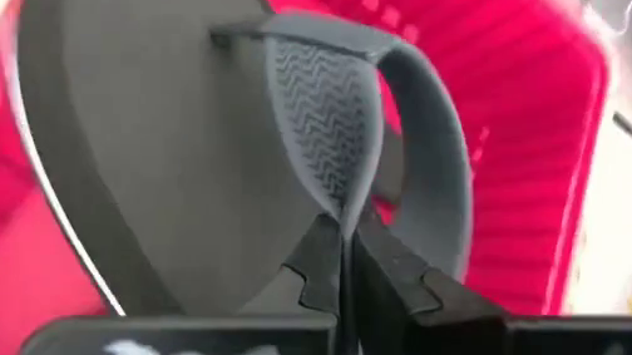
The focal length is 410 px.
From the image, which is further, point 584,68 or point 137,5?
point 584,68

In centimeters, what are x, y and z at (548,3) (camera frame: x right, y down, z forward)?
(22.0, -16.5, 38.3)

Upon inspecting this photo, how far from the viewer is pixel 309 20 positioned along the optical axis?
0.11 m

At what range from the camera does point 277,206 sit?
173mm

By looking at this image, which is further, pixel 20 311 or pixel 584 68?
pixel 584 68

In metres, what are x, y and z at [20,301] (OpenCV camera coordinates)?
(-0.247, 0.104, 0.330)

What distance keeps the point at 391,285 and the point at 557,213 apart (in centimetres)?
36.0

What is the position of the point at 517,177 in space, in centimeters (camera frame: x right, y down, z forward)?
(20.9, 0.0, 42.8)

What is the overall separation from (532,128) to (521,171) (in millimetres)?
55

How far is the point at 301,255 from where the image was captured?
0.258 ft

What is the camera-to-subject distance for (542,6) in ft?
1.26

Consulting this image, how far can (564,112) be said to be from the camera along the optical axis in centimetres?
41.7

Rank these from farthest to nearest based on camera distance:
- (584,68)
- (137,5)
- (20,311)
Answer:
1. (584,68)
2. (20,311)
3. (137,5)

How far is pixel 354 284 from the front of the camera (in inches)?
3.56

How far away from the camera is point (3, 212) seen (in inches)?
12.31

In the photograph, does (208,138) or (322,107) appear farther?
(208,138)

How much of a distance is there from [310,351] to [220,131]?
138mm

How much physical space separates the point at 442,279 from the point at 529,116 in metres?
0.45

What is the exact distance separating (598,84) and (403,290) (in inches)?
17.50

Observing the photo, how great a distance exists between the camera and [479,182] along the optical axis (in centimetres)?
47.4

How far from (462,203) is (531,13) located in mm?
327

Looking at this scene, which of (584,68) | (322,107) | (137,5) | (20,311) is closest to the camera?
(322,107)

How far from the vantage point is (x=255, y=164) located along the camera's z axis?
172 millimetres
